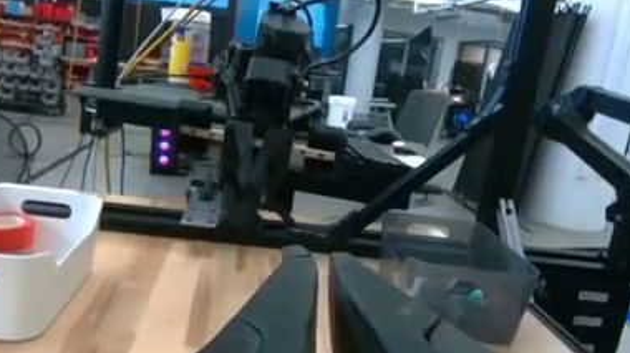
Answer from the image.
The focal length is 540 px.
With the gripper as reference, the red tape roll sits to the left.
Counting only the direction the gripper points, the red tape roll is ahead of the jaw tips by 30.4 cm.
